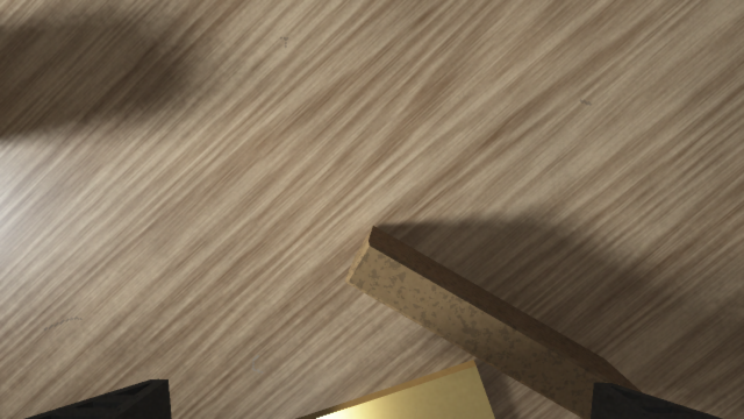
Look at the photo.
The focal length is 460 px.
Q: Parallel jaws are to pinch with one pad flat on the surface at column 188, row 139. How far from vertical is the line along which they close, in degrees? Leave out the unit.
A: 0
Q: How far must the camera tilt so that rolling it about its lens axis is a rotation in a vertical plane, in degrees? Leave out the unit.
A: 84
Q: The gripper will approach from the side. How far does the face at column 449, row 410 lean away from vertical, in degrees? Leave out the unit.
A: 90
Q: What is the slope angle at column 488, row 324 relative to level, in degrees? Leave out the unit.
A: 0
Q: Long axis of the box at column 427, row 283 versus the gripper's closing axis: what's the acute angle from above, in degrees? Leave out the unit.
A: 30
